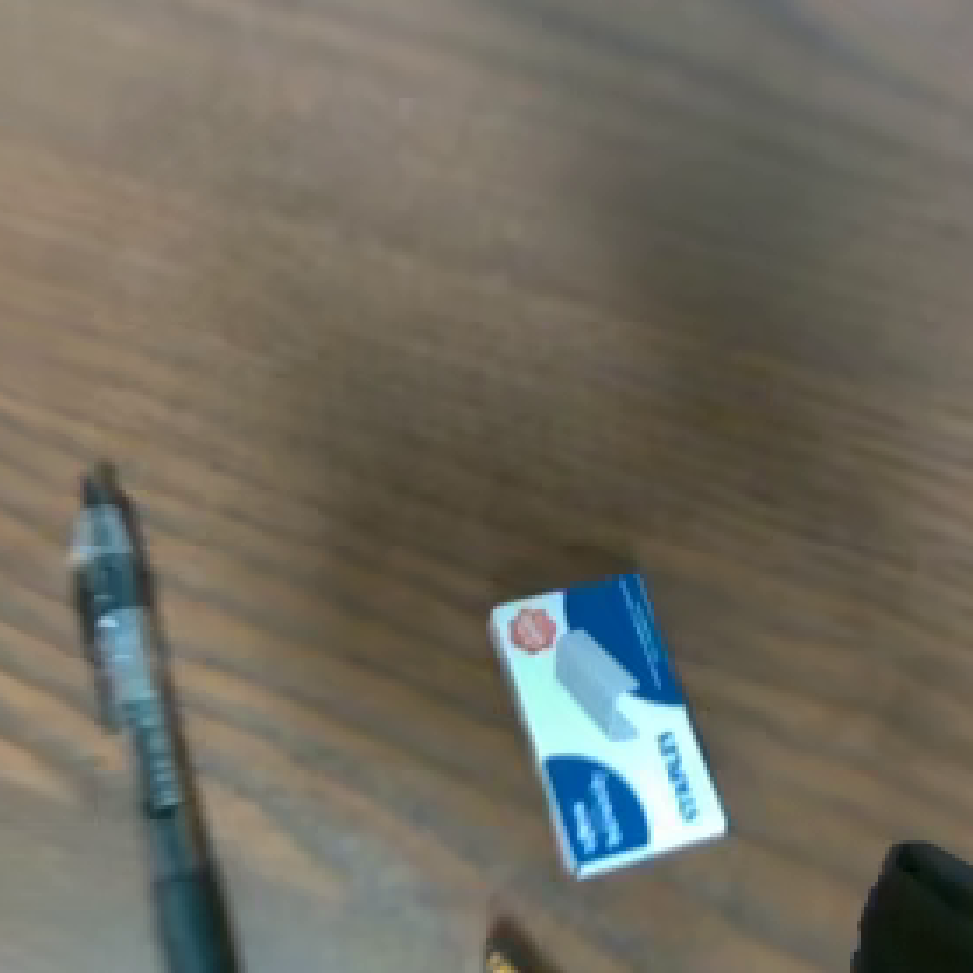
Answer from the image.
1. Wedging a spacer between the pen at 103,544 and the eraser at 579,642, should it be placed just left or right of the pen at 103,544 in the image?
right
2. Which direction should a lid resting on the eraser at 579,642 be shifted in the image to cover the pen at 103,544 instead, right or left?
left
